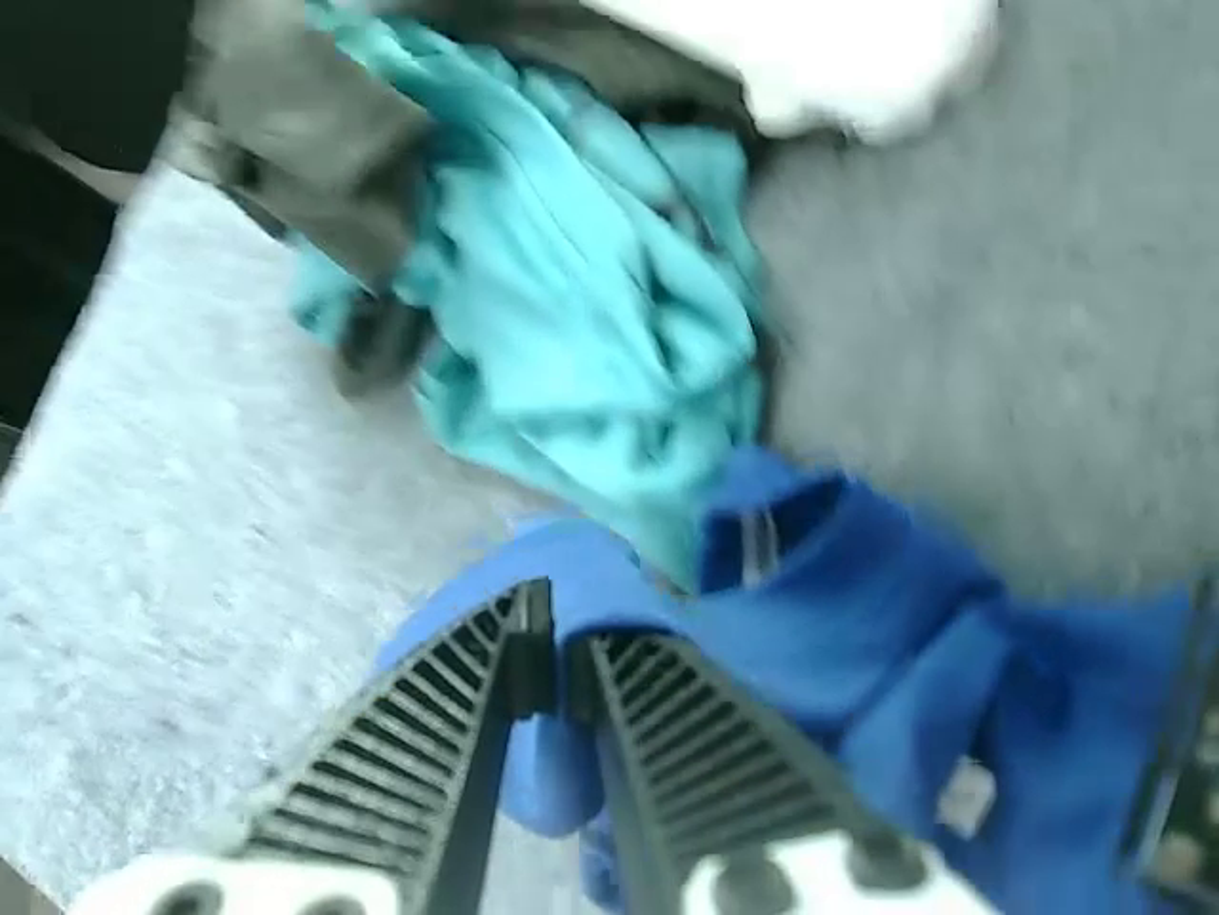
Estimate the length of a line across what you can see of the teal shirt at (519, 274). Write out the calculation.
True size: about 13.5 cm
Edges: (455, 454), (586, 89)
Apparent size = sqrt((586 - 455)^2 + (454 - 89)^2) = 388 px
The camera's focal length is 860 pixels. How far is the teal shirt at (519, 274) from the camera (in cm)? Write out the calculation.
Depth = focal length * true size / apparent size = 860 * 13.5 / 388 = 29.9 cm
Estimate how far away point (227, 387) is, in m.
0.382
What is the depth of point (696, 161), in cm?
29.6
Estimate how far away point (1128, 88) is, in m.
0.272
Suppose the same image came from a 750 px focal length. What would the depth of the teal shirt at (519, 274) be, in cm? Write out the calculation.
Depth = focal length * true size / apparent size = 750 * 13.5 / 388 = 26.1 cm
